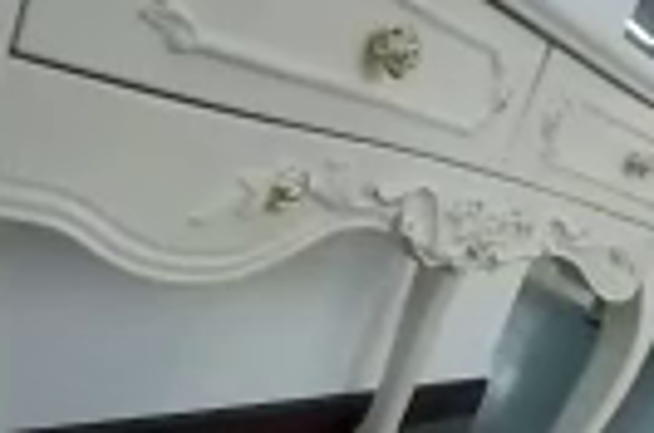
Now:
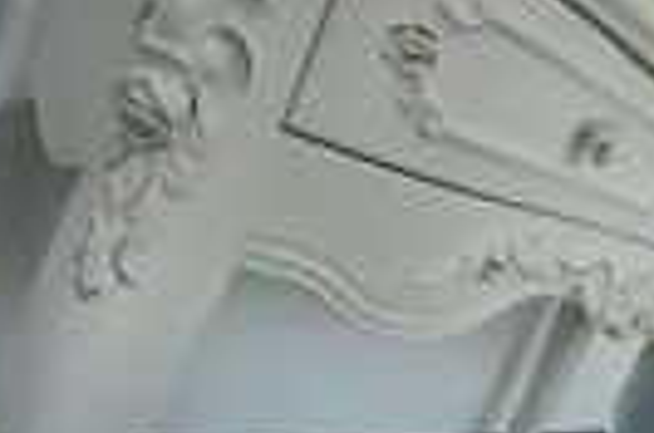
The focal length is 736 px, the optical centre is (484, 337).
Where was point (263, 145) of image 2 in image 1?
out of view
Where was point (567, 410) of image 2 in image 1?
[439, 359]
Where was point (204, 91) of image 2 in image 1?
out of view
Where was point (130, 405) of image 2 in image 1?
out of view
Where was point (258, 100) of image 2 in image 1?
out of view
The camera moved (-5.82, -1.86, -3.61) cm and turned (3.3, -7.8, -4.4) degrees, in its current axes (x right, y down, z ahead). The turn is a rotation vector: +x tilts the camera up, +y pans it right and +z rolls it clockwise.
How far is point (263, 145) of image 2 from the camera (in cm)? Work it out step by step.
In image 1: out of view, so can't triangulate
Depth ≈ 35.1 cm
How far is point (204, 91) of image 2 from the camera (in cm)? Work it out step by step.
In image 1: out of view, so can't triangulate
Depth ≈ 31.0 cm
